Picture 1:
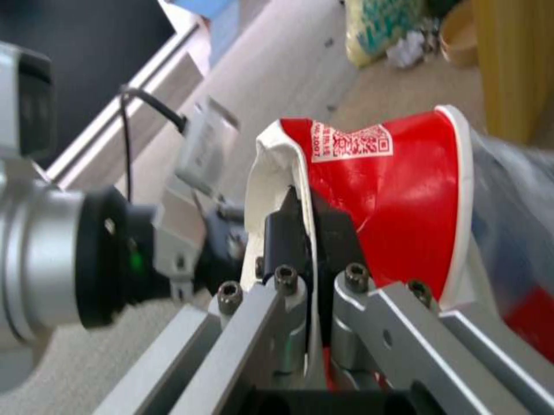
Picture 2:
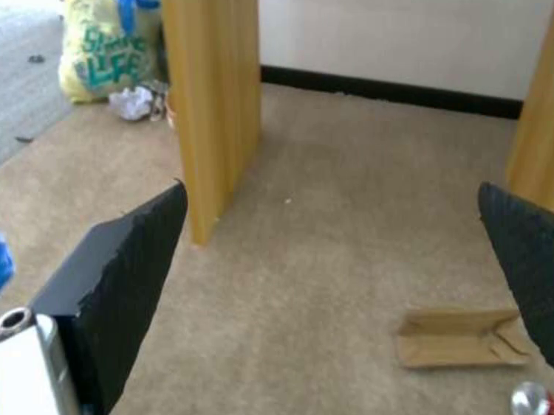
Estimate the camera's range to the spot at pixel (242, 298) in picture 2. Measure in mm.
Roughly 641 mm.
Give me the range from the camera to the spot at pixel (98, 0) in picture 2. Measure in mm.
Roughly 1052 mm from the viewpoint.
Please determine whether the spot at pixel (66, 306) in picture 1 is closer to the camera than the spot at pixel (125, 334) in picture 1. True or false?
True
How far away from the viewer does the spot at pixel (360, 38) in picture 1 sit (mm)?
It's about 1011 mm away.
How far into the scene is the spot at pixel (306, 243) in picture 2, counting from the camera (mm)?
Roughly 727 mm from the viewpoint.
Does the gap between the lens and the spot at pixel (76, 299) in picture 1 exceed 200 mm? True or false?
False
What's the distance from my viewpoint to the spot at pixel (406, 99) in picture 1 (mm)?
Its depth is about 822 mm.
